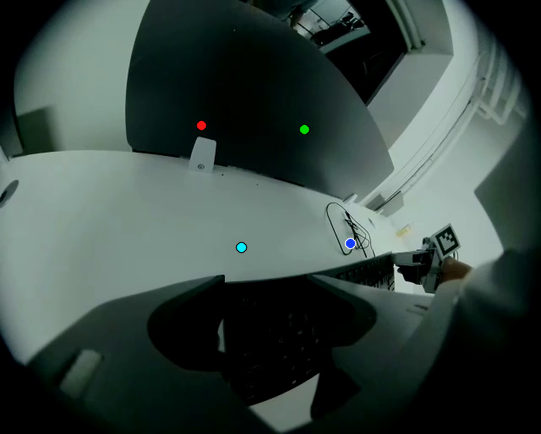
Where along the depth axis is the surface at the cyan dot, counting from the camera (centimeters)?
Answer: 15.5 centimeters.
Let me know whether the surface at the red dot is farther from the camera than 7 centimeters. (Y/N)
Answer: Y.
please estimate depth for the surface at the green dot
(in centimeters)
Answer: 20.6 centimeters.
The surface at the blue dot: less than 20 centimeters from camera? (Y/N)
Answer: N.
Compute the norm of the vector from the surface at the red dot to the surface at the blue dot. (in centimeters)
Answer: 41.8 centimeters.
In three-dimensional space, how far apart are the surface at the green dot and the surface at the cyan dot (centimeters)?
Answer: 22.7 centimeters.
